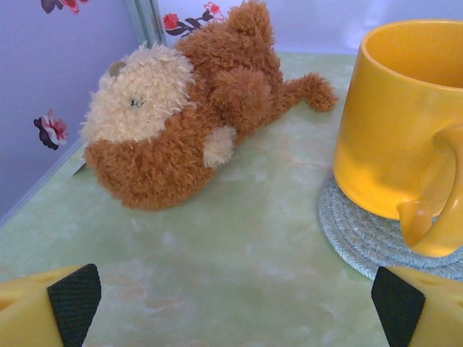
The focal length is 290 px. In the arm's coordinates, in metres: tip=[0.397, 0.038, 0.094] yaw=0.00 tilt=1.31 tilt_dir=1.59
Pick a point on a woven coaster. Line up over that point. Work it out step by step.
Woven coaster: pixel (367, 240)
Spot straight below the gripper: (244, 337)
Gap right in the picture ≈ 0.080 m
Gap up in the picture ≈ 0.055 m
Picture right, in the arm's axes = (cos(yaw), sin(yaw)) = (cos(0.00), sin(0.00)) = (1.000, 0.000)
Picture up, in the arm's axes = (-sin(yaw), cos(yaw)) = (0.000, 1.000)
Move = gap right × picture right + gap up × picture up = 0.080 × (1.000, 0.000) + 0.055 × (0.000, 1.000) = (0.080, 0.055) m
New position = tip + move = (0.397, 0.038) + (0.080, 0.055) = (0.477, 0.093) m
Distance to move = √(0.080² + 0.055²) = 0.097 m
Lined up before moving (within 0.02 m)? 0.097 ≥ 0.02, so no
